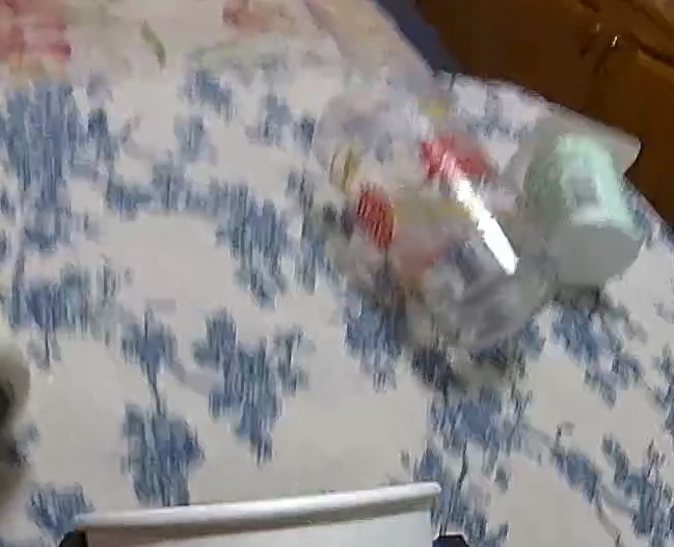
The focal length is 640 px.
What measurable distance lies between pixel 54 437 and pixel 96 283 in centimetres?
6.3

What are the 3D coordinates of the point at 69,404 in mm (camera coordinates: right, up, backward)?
(-82, -39, -181)

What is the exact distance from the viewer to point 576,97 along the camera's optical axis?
139.2 cm

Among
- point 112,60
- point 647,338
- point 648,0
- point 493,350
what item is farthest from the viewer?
point 648,0

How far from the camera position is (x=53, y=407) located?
0.586 ft

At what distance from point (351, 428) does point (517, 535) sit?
0.223 feet

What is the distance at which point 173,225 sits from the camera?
247 mm

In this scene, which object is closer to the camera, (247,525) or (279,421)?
(247,525)

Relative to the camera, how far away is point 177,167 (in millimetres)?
272

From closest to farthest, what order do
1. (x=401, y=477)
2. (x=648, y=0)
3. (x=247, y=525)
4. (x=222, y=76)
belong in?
1. (x=247, y=525)
2. (x=401, y=477)
3. (x=222, y=76)
4. (x=648, y=0)

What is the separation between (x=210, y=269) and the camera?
23.7cm

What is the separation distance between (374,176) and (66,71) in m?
0.706

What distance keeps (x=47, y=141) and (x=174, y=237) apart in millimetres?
84

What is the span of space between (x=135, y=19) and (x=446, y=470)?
3.072 ft

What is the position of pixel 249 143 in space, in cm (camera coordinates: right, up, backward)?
(-4.0, 6.3, -30.0)

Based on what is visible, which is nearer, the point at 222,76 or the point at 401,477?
the point at 401,477

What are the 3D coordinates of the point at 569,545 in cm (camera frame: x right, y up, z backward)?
(8.4, -9.1, -19.8)

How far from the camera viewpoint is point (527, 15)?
1472 mm

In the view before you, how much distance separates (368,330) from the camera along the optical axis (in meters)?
0.238

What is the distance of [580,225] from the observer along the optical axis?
268 mm

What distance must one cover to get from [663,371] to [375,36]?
0.925m

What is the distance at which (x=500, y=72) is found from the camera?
5.187ft

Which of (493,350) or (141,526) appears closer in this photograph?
(141,526)
